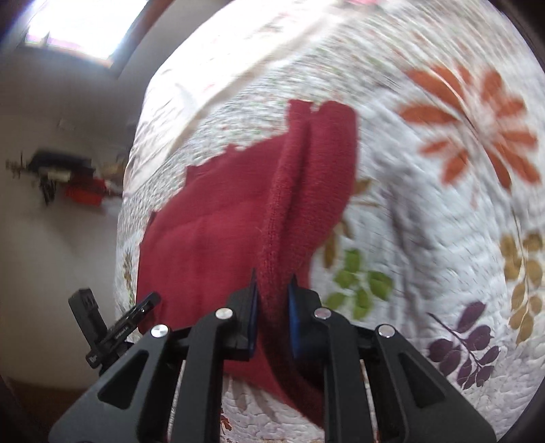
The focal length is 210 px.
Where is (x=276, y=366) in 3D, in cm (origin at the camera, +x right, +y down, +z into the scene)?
(0.1, 7.7, 9.5)

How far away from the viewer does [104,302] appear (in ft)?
4.856

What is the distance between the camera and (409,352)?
0.165 ft

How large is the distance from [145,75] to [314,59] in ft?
6.314

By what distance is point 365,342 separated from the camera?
0.065m

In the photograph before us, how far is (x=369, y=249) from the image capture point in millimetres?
171

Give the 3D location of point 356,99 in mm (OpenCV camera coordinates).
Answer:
(95, -142, 195)

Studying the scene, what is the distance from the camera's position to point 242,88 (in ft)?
1.139

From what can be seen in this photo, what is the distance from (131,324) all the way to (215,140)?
333 millimetres

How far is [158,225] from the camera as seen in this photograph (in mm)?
381

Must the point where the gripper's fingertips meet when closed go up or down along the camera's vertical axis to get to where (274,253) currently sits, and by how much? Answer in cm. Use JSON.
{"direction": "up", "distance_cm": 2.2}

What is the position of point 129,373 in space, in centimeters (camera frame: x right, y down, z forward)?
(-5.0, 5.2, 4.5)

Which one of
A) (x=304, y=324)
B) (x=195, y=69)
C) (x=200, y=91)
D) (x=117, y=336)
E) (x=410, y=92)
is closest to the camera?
(x=304, y=324)

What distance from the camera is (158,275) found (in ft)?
1.115

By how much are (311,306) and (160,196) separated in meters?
0.496

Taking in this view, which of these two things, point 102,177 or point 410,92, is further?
point 102,177

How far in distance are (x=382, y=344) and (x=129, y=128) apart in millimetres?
2683

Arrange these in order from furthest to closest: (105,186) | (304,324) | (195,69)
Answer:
1. (105,186)
2. (195,69)
3. (304,324)

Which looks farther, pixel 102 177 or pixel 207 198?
pixel 102 177

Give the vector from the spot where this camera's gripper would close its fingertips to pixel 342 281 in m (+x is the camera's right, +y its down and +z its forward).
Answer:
(0.062, 0.017, 0.051)

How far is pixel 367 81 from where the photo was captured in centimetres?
18.1

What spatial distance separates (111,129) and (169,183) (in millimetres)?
2305

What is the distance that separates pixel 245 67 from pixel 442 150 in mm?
406

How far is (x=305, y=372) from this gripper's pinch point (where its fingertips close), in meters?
0.060

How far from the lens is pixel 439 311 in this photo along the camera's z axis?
4.26 inches

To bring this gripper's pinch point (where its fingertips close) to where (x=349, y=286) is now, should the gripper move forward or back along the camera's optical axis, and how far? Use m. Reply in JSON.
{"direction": "forward", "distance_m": 0.046}
